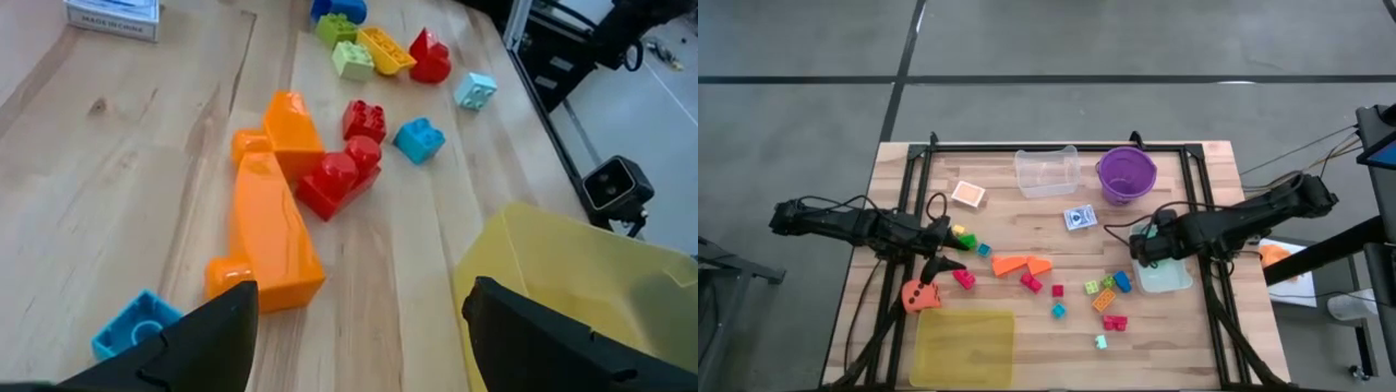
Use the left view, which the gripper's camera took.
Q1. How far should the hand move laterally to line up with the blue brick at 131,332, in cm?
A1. 9.7 cm to the left, roughly.

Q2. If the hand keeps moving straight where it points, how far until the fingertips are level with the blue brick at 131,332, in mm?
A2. That'd be 59 mm.

